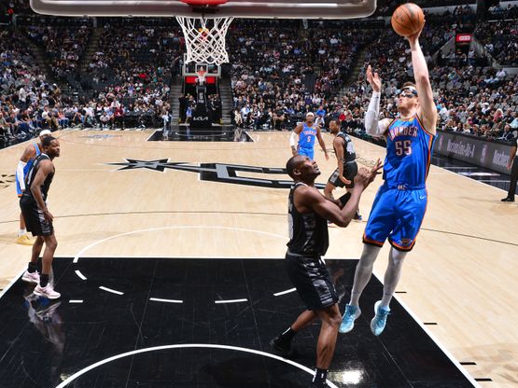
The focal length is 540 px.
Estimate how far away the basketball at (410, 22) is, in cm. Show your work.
Edges: (407, 2), (407, 38)
Actual span ≈ 27.5 cm
Span in the image = 38 - 2 = 36 px
Distance from the camera = focal length · actual span / span in the image = 540 · 27.5 / 36 = 412.5 cm
